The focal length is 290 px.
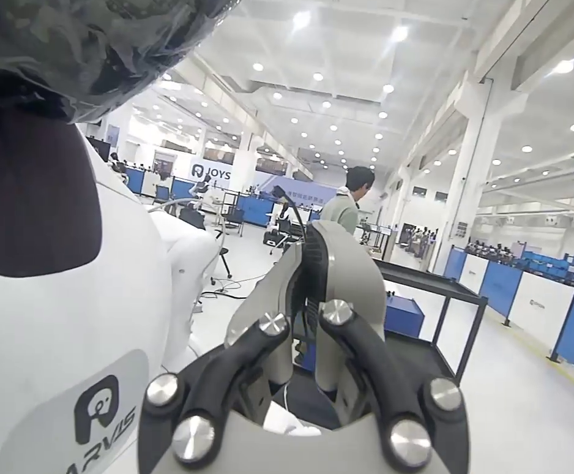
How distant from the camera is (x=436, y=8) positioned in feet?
11.99

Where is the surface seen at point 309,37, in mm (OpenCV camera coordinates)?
(392, -3331, 4702)

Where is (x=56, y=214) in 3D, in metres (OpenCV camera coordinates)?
(-0.130, -0.014, 0.160)

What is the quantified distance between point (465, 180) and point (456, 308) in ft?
7.29

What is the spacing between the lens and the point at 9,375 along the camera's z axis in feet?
0.39

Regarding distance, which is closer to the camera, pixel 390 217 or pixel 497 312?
pixel 497 312

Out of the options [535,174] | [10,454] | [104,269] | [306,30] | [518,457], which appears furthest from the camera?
[535,174]

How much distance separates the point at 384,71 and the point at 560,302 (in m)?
4.59

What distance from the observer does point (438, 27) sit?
4.03 m

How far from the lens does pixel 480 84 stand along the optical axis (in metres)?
4.39

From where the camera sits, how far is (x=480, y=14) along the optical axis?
362.8 centimetres

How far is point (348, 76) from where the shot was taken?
546.0cm

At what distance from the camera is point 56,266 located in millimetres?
152

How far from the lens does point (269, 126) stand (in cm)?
660.2

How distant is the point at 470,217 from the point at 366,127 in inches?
118.19

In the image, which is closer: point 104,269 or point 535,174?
point 104,269

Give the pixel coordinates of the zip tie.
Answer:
(283, 194)

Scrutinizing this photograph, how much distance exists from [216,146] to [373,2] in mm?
3864
